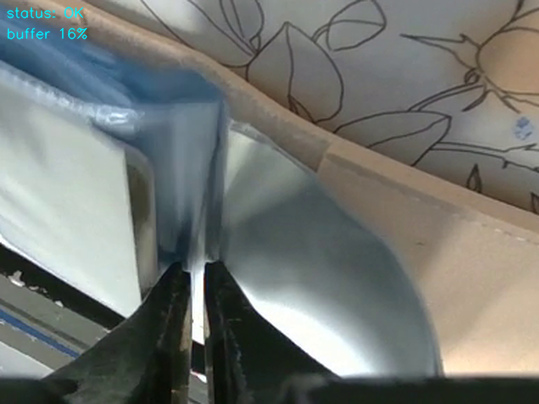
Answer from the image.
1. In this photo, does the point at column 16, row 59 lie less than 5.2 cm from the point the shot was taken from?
no
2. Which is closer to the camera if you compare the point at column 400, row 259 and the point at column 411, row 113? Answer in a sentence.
Of the point at column 400, row 259 and the point at column 411, row 113, the camera is closer to the point at column 411, row 113.
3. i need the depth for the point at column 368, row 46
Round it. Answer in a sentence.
The camera is separated from the point at column 368, row 46 by 8 cm.
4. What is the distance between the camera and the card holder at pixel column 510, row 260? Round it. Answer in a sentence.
In this image, the depth of the card holder at pixel column 510, row 260 is roughly 10 cm.
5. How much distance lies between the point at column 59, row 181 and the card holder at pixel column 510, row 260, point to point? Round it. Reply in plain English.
Straight-line distance, the point at column 59, row 181 to the card holder at pixel column 510, row 260: 8 cm.
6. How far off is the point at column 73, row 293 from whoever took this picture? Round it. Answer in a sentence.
The point at column 73, row 293 appears at a camera distance of 23 cm.
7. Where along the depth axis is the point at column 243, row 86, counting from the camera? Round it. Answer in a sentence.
The point at column 243, row 86 lies at roughly 9 cm from the camera.
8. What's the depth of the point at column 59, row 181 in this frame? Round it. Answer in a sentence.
The point at column 59, row 181 appears at a camera distance of 12 cm.
